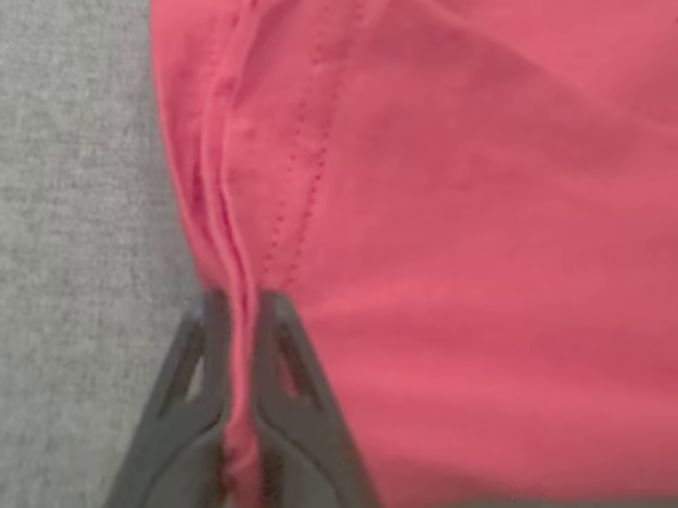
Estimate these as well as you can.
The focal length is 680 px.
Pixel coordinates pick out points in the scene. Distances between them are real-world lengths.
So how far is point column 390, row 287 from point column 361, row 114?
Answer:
Approximately 0.035 meters.
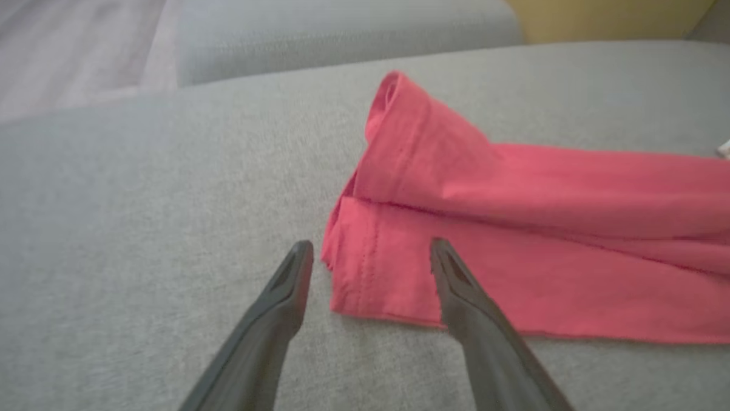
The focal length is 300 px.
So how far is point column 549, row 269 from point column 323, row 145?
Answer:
Approximately 0.136 meters.
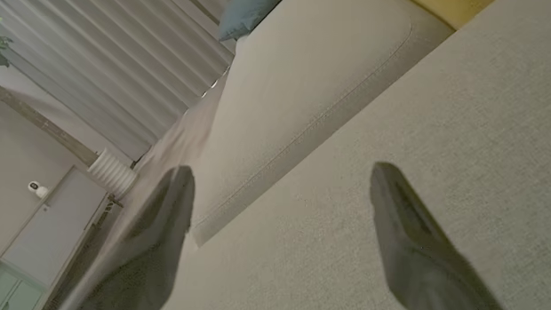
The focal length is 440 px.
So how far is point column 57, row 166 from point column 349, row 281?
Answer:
Approximately 3.800 meters.
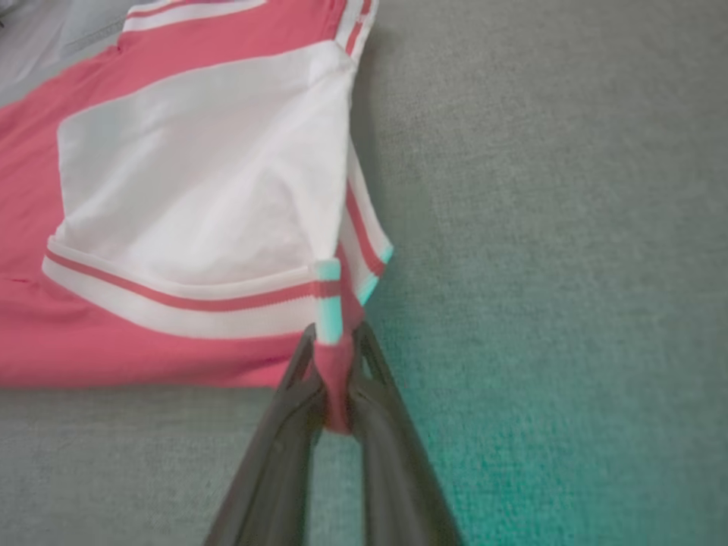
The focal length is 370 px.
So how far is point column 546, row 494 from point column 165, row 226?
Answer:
Approximately 0.157 meters.
